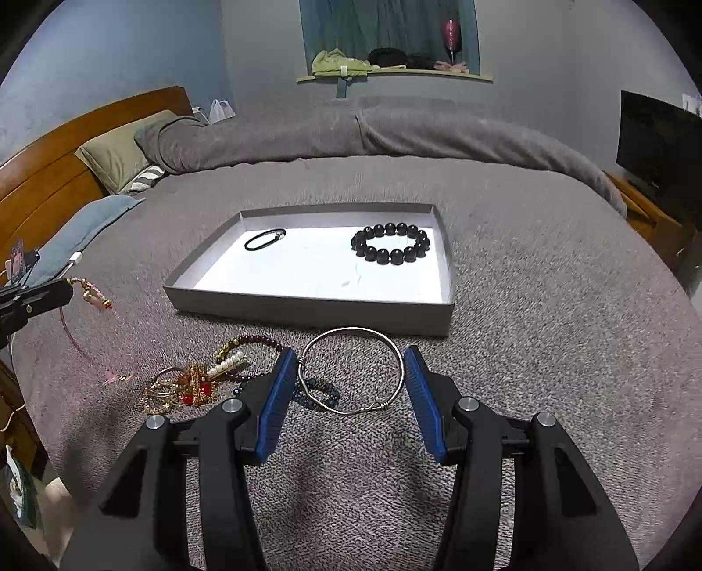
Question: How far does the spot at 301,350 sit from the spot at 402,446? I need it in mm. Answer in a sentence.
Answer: The 3D distance between the spot at 402,446 and the spot at 301,350 comes to 111 mm.

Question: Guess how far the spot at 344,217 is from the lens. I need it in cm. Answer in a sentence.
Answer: The camera sees the spot at 344,217 at a depth of 36.4 cm.

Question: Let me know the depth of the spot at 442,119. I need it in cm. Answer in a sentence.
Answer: The spot at 442,119 has a depth from the camera of 61.4 cm.

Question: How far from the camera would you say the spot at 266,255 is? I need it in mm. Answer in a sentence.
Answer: The distance between the lens and the spot at 266,255 is 338 mm.

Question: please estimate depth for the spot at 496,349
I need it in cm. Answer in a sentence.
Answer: The camera sees the spot at 496,349 at a depth of 18.5 cm.

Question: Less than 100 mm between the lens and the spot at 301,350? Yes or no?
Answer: No.

